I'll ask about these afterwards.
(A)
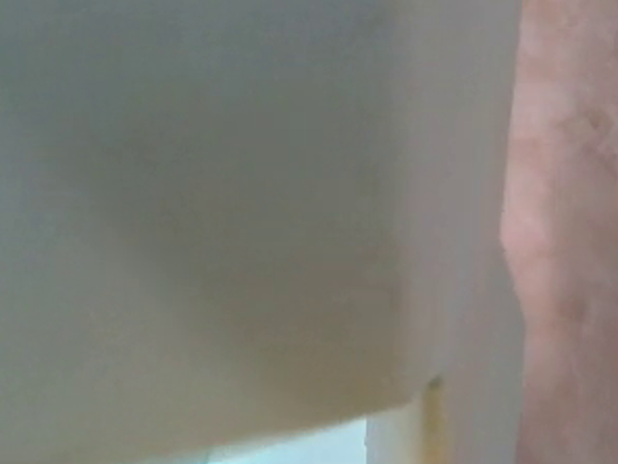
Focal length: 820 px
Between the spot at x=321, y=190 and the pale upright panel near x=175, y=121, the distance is 11mm.
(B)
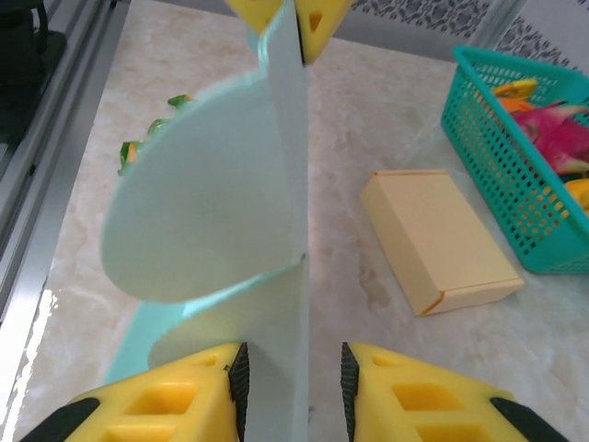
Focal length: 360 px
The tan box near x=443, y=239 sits 350mm from the camera.
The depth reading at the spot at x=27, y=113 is 355mm.
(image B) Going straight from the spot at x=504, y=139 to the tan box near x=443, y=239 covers 168mm.
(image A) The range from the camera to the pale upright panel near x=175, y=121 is 57mm.
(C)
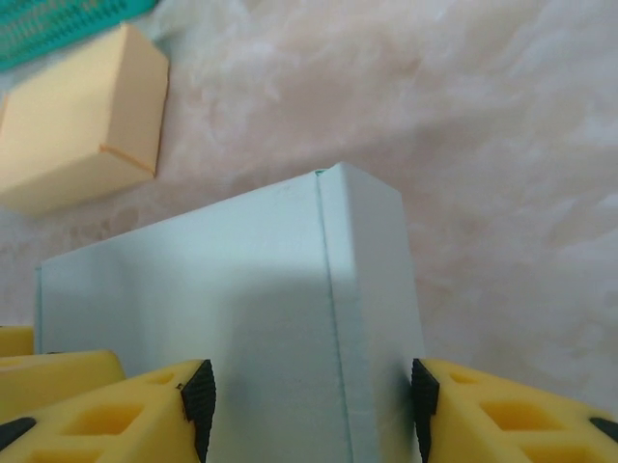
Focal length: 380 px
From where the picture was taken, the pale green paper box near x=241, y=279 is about 96mm away.
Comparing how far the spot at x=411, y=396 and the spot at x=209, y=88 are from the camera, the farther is the spot at x=209, y=88.
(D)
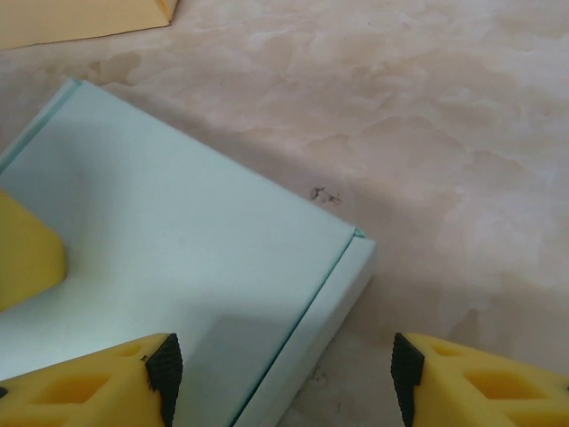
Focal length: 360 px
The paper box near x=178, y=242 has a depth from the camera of 113mm.
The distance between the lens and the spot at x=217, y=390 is 95mm.
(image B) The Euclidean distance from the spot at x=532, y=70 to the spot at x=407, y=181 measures 340mm.
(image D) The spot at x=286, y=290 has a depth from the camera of 101mm.
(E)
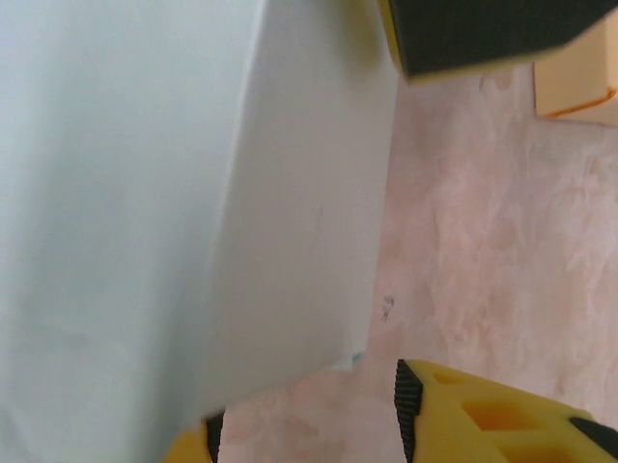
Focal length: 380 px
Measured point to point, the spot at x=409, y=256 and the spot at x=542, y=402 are 139mm apart.
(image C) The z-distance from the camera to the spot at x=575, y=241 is 147mm.
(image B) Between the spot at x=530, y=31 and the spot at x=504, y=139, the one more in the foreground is the spot at x=504, y=139.
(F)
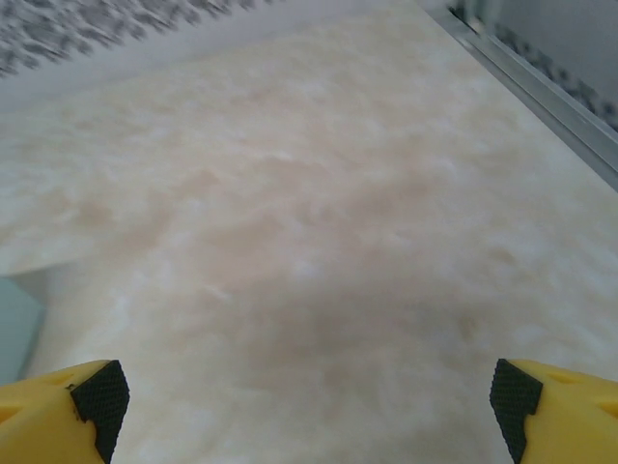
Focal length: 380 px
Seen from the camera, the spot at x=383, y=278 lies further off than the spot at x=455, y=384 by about 40mm.
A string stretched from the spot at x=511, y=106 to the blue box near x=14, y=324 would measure 356mm.
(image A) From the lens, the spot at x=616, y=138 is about 371mm away.
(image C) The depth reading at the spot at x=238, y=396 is 94mm.
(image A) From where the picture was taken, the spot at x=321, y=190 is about 61mm away.
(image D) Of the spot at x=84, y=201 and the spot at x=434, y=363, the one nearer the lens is the spot at x=434, y=363.
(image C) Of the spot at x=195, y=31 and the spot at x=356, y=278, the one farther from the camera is the spot at x=195, y=31.
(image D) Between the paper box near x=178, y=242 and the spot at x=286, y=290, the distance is 39mm.
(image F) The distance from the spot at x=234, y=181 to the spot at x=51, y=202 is 158mm.
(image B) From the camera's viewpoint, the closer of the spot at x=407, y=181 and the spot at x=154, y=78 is the spot at x=407, y=181.
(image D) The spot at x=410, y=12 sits 179mm from the camera.
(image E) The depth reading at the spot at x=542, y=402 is 68mm.
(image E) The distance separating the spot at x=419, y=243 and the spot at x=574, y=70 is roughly 134mm.
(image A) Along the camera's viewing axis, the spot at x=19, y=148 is 57mm out.
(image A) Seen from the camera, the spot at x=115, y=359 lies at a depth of 67mm.
